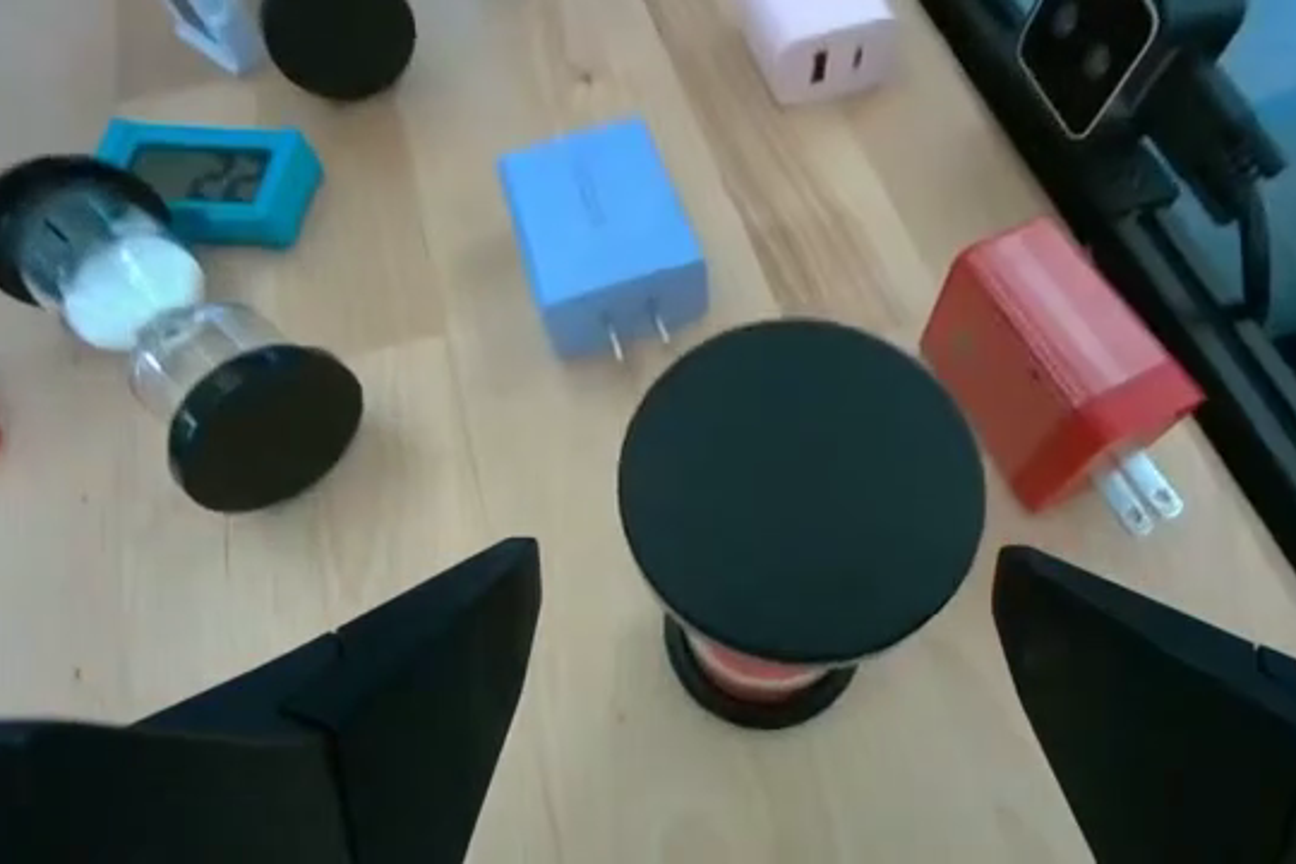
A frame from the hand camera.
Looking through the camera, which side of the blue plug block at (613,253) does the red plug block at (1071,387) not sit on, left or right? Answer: Left
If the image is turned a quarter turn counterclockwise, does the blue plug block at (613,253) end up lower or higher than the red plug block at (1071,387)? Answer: Lower
